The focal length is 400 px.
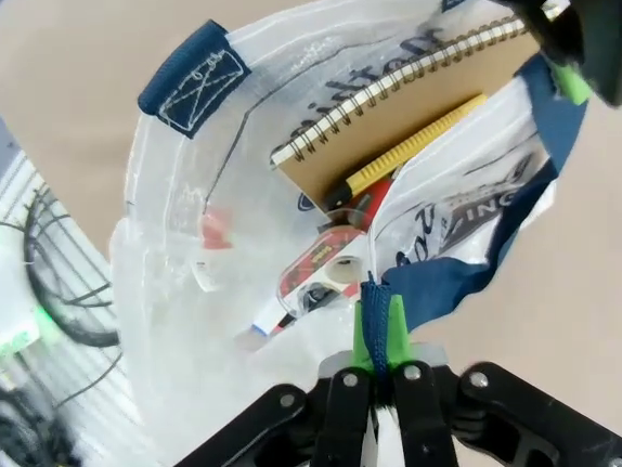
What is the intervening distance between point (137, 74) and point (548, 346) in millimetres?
500

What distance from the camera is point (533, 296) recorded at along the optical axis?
1.158ft

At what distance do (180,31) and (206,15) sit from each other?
0.096 feet

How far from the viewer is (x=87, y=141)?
1.104ft

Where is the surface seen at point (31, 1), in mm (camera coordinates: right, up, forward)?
(-327, 278, 323)

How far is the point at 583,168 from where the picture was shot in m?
0.347

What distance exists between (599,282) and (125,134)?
0.513 metres

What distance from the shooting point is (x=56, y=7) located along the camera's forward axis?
0.326 meters

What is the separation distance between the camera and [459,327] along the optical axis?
353 mm

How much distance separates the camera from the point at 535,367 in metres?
0.357

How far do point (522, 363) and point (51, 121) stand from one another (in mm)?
546

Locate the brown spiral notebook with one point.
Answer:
[399, 109]

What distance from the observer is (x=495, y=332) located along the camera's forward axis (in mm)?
354

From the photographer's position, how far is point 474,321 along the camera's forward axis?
1.160 ft

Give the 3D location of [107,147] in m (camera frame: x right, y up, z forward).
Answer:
(-0.192, 0.083, 0.337)
